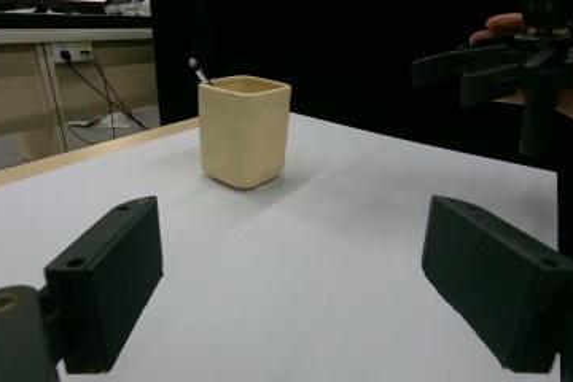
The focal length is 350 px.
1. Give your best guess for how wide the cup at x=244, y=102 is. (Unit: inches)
3.9in
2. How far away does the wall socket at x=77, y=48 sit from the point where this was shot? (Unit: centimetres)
140.5cm
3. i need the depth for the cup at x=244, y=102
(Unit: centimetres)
34.2cm
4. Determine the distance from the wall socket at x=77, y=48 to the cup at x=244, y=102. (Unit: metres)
1.394m
